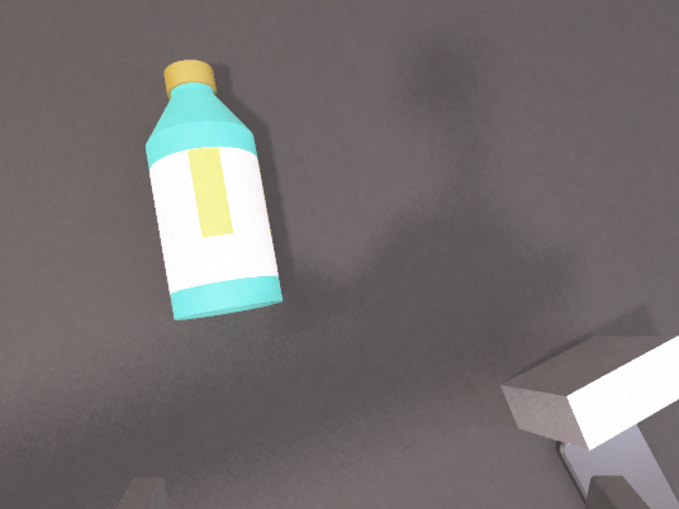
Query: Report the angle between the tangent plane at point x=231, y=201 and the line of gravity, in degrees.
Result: 72
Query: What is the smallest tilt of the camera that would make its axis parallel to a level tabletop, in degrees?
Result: 73
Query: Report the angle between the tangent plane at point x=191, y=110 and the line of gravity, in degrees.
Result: 56
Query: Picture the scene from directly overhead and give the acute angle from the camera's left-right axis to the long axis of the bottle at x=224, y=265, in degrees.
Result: 79
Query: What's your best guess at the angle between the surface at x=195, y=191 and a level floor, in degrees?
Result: 15
